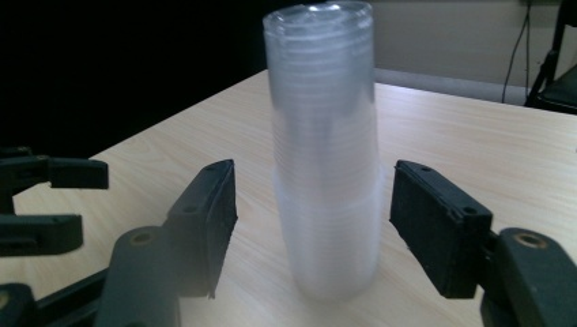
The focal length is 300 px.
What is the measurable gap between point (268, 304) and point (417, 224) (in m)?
0.169

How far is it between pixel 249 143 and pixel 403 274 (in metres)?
0.260

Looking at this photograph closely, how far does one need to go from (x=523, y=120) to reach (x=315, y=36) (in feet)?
1.245

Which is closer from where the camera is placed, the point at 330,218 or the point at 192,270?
the point at 192,270

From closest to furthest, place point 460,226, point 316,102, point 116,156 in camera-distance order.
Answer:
point 460,226 → point 316,102 → point 116,156

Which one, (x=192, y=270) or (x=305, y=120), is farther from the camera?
(x=305, y=120)

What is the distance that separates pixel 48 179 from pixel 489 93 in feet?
5.268

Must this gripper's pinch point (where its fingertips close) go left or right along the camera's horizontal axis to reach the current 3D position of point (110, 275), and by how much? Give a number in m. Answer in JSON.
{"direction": "left", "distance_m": 0.042}

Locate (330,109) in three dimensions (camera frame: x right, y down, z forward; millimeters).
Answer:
(20, -25, 140)

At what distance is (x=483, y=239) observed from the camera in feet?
0.227

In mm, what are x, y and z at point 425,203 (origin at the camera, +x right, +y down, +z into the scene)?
(39, 11, 84)

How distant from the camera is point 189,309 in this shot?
22.6cm

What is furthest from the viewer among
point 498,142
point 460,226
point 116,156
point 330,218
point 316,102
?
point 116,156

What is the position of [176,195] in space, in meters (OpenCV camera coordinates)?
(-0.129, 0.037, 0.342)

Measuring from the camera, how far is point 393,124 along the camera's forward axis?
40.4 centimetres

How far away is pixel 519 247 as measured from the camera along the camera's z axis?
0.201 feet

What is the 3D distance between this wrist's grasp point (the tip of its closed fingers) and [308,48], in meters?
0.057

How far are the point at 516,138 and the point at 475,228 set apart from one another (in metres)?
0.359

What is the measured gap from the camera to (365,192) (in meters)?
0.170

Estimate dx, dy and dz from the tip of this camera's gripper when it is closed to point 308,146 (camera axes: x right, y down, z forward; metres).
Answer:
(0.002, -0.015, 0.040)

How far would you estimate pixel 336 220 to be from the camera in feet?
0.564

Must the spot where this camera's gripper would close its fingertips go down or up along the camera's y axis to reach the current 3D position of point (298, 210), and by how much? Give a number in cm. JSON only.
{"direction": "down", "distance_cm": 2.2}

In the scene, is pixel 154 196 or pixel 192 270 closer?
pixel 192 270

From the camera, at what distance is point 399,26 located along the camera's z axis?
1472 millimetres

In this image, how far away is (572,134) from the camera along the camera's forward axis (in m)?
0.338

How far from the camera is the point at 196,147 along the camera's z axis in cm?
42.3

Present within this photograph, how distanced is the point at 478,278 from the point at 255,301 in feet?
0.608
